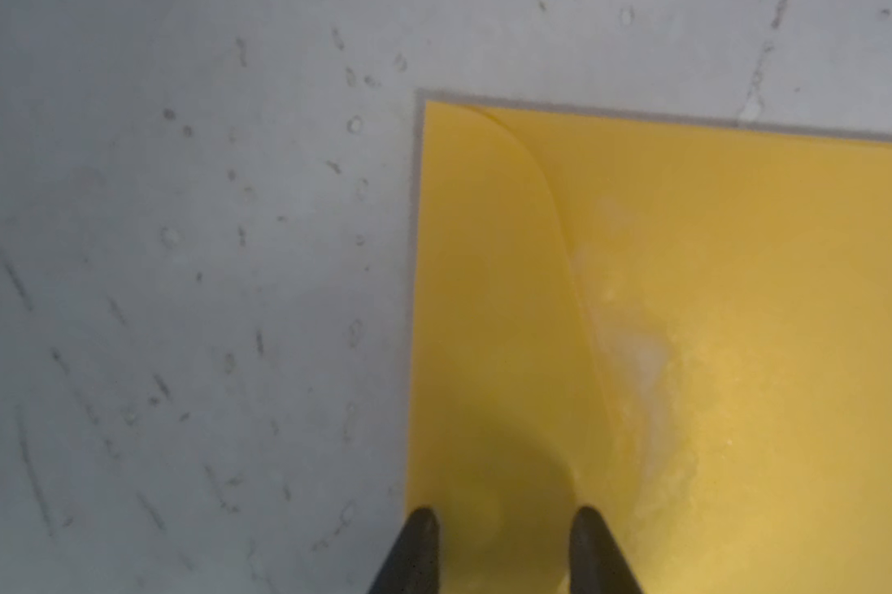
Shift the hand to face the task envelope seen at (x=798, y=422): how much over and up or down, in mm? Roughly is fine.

Right 53 mm and up 13 mm.

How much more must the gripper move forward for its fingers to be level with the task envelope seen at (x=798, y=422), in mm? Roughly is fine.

12 mm.

